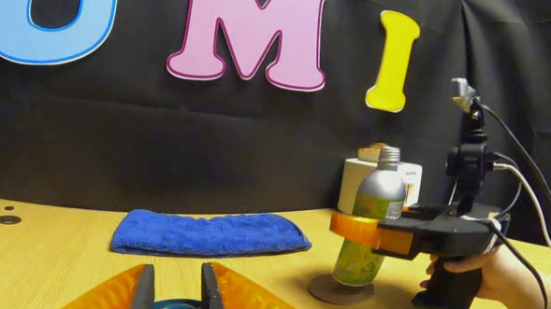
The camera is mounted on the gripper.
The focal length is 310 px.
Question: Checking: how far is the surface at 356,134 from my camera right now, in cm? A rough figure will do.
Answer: 76cm

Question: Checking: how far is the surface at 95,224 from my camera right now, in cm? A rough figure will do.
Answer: 50cm

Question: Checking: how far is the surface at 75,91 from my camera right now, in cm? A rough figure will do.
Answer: 46cm

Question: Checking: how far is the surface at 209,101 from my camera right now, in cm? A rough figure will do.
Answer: 58cm

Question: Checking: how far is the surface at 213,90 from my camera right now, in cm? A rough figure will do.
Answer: 58cm

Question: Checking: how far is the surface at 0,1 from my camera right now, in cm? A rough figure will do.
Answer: 31cm

